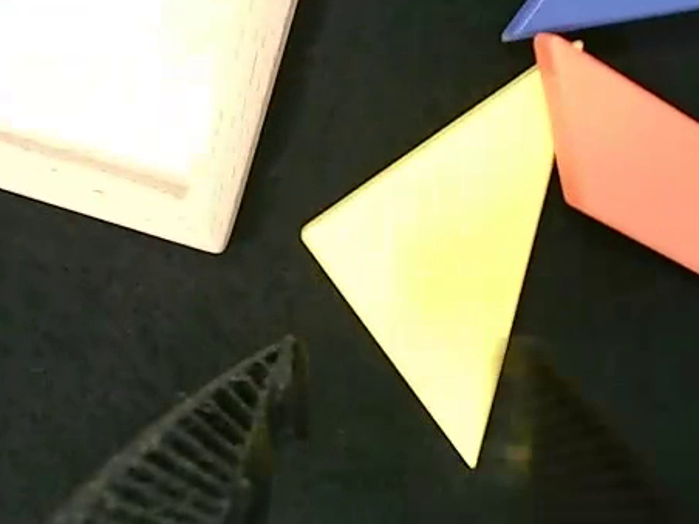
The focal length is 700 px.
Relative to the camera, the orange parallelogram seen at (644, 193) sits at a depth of 15 cm.
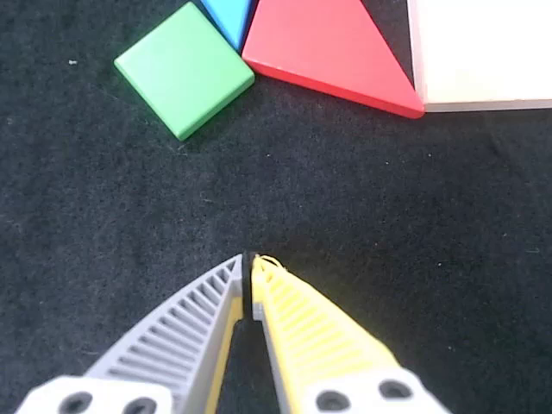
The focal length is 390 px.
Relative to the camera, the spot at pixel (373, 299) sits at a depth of 13 cm.
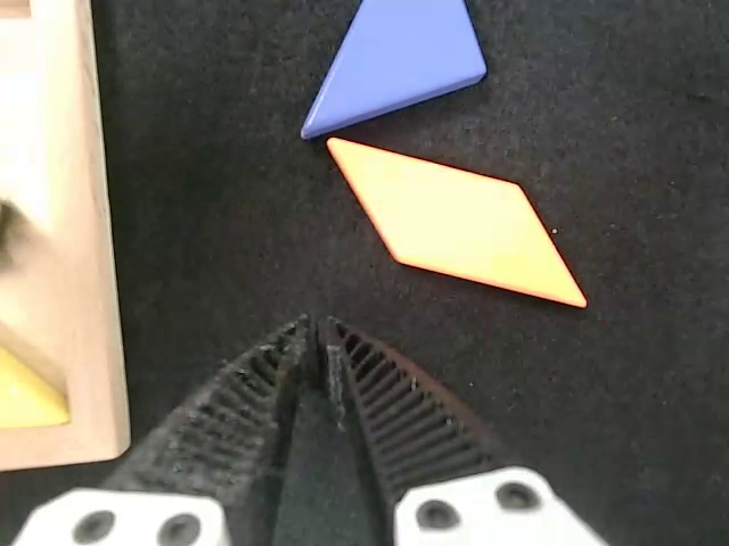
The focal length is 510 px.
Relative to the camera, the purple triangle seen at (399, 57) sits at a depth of 13 cm.
